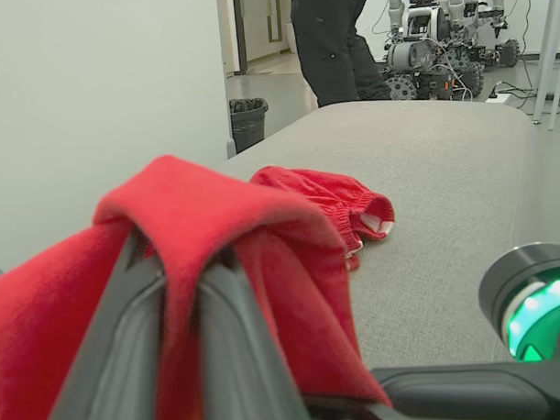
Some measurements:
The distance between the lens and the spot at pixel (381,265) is 52 cm.
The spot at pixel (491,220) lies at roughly 64 cm from the camera.
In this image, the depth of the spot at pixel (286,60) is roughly 462 cm.
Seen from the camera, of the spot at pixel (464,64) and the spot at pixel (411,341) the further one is the spot at pixel (464,64).
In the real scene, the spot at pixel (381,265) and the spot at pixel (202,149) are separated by 97 cm, point to point.
